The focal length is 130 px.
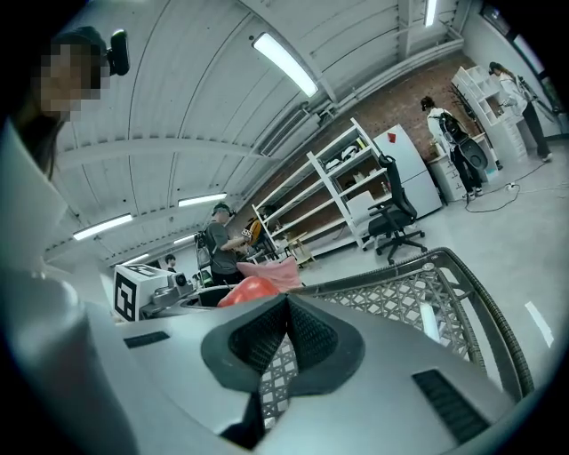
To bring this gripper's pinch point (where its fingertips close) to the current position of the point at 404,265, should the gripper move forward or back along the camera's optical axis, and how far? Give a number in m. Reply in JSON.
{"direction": "forward", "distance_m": 0.196}

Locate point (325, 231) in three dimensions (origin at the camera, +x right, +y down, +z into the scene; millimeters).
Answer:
(978, 76, 3257)

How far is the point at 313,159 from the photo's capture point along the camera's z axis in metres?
2.299

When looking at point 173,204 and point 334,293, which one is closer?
point 334,293

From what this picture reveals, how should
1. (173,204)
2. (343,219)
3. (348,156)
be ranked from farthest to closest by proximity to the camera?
(173,204) → (343,219) → (348,156)

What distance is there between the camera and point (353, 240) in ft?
7.704

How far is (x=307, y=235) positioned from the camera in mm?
2964

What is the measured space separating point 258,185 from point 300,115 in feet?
7.667

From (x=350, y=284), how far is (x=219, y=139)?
107.88 inches

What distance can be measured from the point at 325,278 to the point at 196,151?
2.903 meters

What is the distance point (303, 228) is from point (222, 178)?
97.28 inches

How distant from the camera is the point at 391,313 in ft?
0.685

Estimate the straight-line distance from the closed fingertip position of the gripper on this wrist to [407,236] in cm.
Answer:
184.9

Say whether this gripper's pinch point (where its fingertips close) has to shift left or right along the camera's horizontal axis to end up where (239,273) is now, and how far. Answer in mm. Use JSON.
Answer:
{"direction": "left", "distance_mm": 495}

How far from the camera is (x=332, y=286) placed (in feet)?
1.465

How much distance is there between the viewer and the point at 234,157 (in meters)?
2.635

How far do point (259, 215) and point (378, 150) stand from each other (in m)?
2.998

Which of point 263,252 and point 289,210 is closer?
point 289,210

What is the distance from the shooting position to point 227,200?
404.6cm

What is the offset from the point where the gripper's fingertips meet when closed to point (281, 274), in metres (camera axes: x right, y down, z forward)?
(-0.052, 0.477, 1.400)

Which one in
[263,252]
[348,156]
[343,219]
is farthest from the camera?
[263,252]

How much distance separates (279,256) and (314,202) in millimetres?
1634

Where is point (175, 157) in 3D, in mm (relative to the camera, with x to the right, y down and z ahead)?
(-1856, -1187, 1711)

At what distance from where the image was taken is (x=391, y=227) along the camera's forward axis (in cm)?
119.5

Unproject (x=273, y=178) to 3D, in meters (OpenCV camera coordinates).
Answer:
(-0.373, -1.435, 3.674)

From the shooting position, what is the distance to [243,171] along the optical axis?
10.605 ft

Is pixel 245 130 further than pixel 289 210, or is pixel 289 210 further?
pixel 289 210
